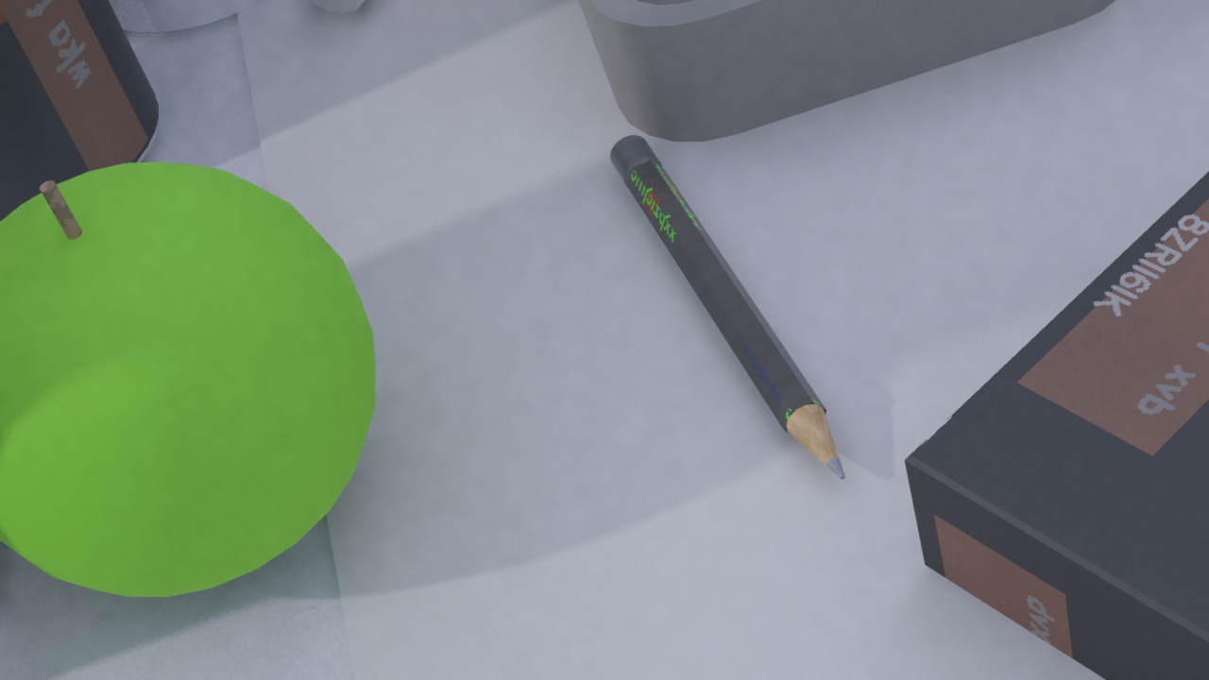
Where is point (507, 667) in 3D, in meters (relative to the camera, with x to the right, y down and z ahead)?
(-0.015, 0.052, 0.328)

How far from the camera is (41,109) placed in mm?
414

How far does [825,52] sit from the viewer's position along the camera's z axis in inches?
15.58

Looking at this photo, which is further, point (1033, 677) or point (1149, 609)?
point (1033, 677)

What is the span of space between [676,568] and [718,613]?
12mm

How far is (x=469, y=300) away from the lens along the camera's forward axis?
38.9 centimetres

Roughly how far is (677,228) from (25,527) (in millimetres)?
129

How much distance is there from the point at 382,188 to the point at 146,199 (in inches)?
3.87

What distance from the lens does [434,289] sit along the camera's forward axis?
0.39m

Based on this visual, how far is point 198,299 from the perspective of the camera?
1.026ft

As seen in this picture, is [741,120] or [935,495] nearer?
[935,495]

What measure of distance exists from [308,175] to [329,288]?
0.333 feet

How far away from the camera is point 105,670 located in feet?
1.14

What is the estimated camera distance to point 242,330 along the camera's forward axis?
0.31 m

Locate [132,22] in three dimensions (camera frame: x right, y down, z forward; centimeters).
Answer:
(-10.9, -7.4, 47.7)

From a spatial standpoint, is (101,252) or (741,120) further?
(741,120)

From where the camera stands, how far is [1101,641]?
0.964 ft
